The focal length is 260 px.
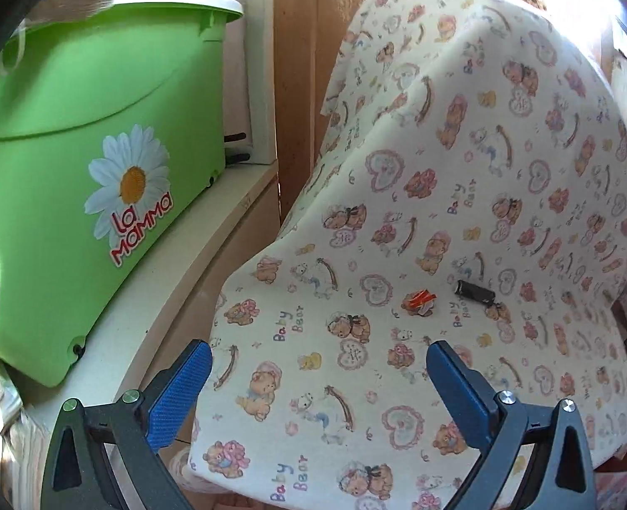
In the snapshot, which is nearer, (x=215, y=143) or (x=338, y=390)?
(x=338, y=390)

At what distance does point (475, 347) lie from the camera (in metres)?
0.192

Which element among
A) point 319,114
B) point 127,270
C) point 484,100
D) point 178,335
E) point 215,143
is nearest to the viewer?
point 484,100

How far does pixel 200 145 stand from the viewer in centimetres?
28.0

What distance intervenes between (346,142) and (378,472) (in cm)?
30.6

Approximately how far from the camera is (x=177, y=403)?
0.070 m

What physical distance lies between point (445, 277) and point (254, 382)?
0.695 feet

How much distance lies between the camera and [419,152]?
17.3 centimetres

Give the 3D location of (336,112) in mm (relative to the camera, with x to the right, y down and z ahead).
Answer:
(33, -213, 340)

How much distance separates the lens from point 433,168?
0.189 metres

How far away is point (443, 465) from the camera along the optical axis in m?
0.120

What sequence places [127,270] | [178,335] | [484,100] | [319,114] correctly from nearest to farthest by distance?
[484,100] < [127,270] < [178,335] < [319,114]

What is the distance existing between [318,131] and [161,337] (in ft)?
1.678

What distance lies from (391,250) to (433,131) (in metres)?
0.122

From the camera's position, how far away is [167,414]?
0.062m

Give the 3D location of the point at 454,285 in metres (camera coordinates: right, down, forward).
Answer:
(0.152, 0.032, 0.245)

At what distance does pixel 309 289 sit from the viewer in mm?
244

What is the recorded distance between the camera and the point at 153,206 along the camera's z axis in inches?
8.94

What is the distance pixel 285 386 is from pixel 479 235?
225mm

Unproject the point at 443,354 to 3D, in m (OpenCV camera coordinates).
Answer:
(0.051, 0.039, 0.086)

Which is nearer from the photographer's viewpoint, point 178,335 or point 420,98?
point 420,98

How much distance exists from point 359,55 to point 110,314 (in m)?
0.434

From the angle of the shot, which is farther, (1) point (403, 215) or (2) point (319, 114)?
(2) point (319, 114)
